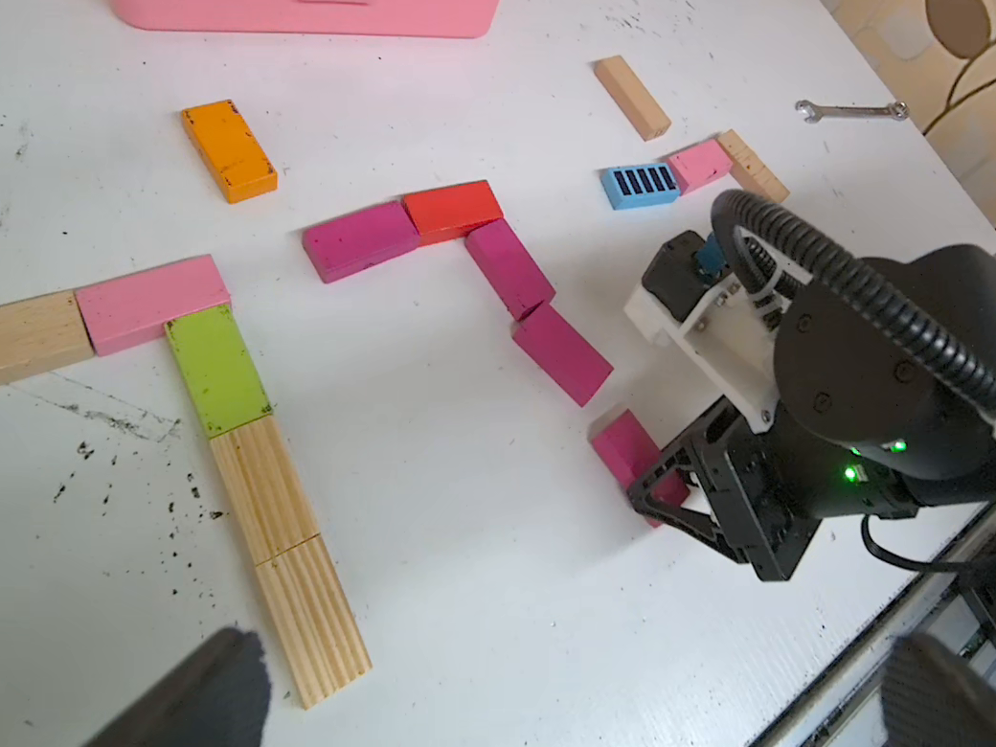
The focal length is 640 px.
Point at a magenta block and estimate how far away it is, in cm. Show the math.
Pixel: (361, 240)
Edge pixels: (310, 259), (410, 220)
Apparent span = sqrt((410 - 310)^2 + (259 - 220)^2) = 107 px
Physical span ≈ 6.0 cm
Depth = focal length * physical span / apparent span = 640 * 6.0 / 107 = 35.9 cm
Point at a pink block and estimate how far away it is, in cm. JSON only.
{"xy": [130, 305], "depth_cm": 30.6}
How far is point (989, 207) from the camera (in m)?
0.736
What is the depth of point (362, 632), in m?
0.292
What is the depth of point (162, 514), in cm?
28.3
